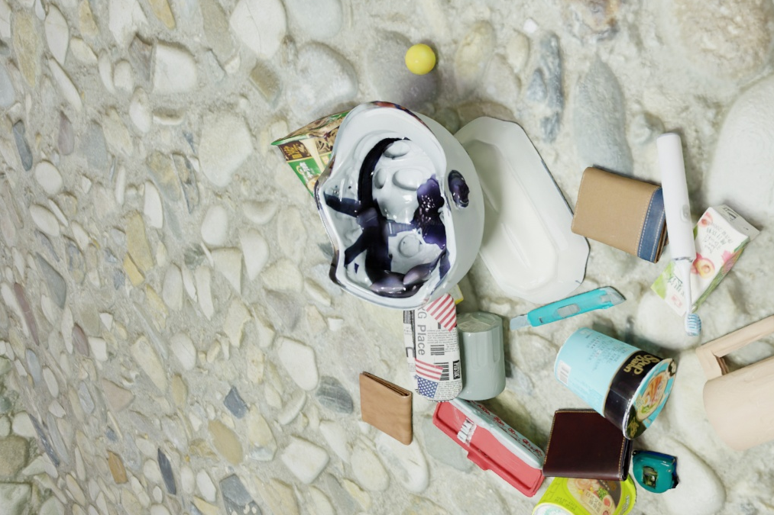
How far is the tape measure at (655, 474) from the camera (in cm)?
91.2
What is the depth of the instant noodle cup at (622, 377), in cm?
87.0
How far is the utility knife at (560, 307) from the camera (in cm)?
93.3
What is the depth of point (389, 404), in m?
1.196
